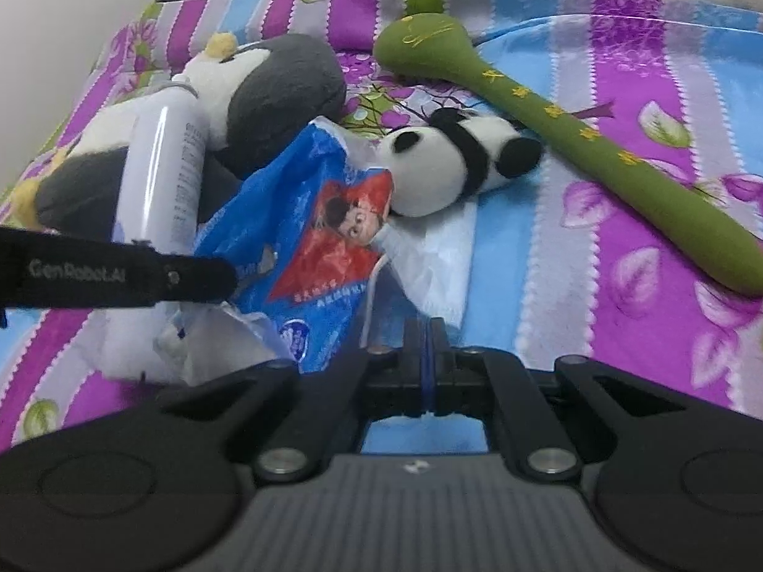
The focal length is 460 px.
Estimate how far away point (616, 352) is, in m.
0.215
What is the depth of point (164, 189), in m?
0.266
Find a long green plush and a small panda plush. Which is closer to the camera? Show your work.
Long green plush: at (427, 44), depth ~ 42.5 cm
Small panda plush: at (454, 159), depth ~ 28.4 cm
Compare the depths: 28.4 < 42.5
Closer: small panda plush
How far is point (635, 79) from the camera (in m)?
0.363
